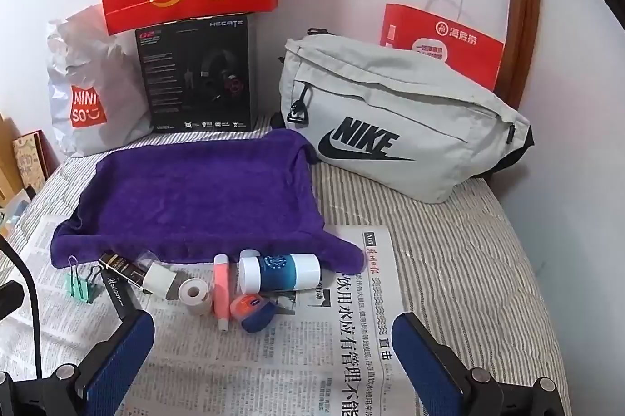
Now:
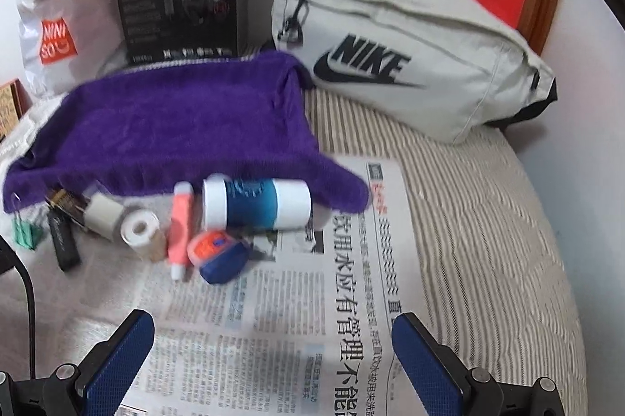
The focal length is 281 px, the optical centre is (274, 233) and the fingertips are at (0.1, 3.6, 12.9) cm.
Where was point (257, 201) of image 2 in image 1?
[281, 271]
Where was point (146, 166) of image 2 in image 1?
[190, 242]
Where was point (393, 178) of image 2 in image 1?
[384, 243]
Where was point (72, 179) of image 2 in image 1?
[124, 247]
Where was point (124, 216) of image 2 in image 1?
[179, 282]
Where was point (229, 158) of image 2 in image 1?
[255, 234]
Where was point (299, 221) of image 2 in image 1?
[312, 283]
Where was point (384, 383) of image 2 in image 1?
[378, 397]
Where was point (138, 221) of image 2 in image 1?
[192, 287]
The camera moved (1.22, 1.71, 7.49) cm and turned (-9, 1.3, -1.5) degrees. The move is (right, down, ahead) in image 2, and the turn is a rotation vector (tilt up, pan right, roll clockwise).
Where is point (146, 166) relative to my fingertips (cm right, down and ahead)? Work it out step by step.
Match in image 1: (190, 242)
Lens distortion: too large to triangulate
Estimated depth ≈ 21.2 cm
Right of the camera ≈ -10.7 cm
Down from the camera ≈ -5.6 cm
Offset = (right, down, depth) - fingertips = (-10.7, -5.6, 21.2) - (0.1, 3.6, 12.9) = (-10.8, -9.2, 8.3) cm
Between the fingers? no
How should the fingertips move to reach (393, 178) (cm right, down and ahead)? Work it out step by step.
Match in image 1: (384, 243)
Lens distortion: too large to triangulate
Estimated depth ≈ 24.4 cm
Right of the camera ≈ 11.3 cm
Down from the camera ≈ -5.1 cm
Offset = (right, down, depth) - fingertips = (11.3, -5.1, 24.4) - (0.1, 3.6, 12.9) = (11.2, -8.7, 11.5) cm
Between the fingers? no
